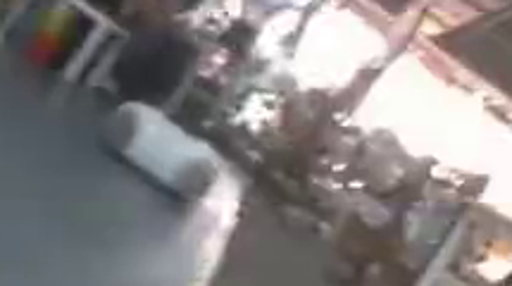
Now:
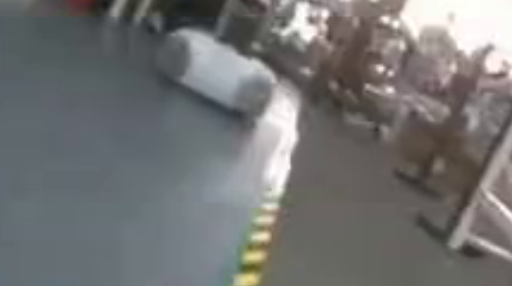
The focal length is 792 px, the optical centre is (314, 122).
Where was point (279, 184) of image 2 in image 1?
[207, 274]
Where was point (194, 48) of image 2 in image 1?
[142, 122]
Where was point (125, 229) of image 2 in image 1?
out of view
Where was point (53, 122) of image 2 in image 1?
out of view
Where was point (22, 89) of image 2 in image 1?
out of view
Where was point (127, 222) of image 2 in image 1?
out of view
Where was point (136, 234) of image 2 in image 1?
out of view
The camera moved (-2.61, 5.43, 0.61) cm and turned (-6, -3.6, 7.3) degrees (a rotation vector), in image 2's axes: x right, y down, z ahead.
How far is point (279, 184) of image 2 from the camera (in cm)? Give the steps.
Match in image 1: (207, 274)
Lens distortion: small
With the camera's turn undone = (207, 274) rotated by (6, 3.6, -7.3) degrees = (273, 198)
Disparity in y = 198 - 184 = 14 px
Pixels from centre = 198 - 122 = 76 px
Depth = (focal length × move down - pixels from centre × move ahead) / disparity = (792 × 5.43 - 76 × 0.61) / 14 = (4300.56 - 46.36) / 14 = 4254.2 / 14 = 303.9 cm
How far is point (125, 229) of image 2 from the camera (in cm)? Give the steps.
Match in image 1: out of view, so can't triangulate
Depth by eye ≈ 174.2 cm
